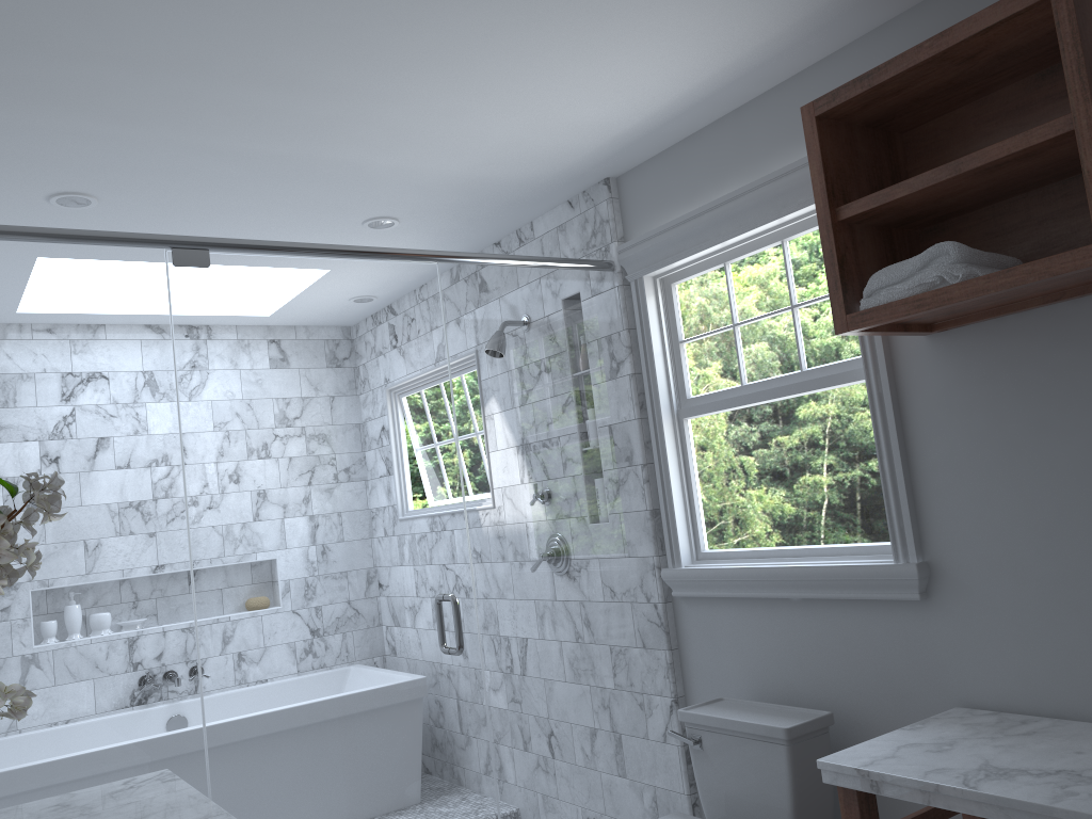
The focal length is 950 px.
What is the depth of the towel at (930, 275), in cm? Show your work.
Edges: (859, 309), (1021, 261)
Actual size ~ 38.8 cm
Size in pixels = sqrt((1021 - 859)**2 + (309 - 261)**2) = 169 px
Depth = focal length * actual size / size in pixels = 950 * 38.8 / 169 = 218.1 cm
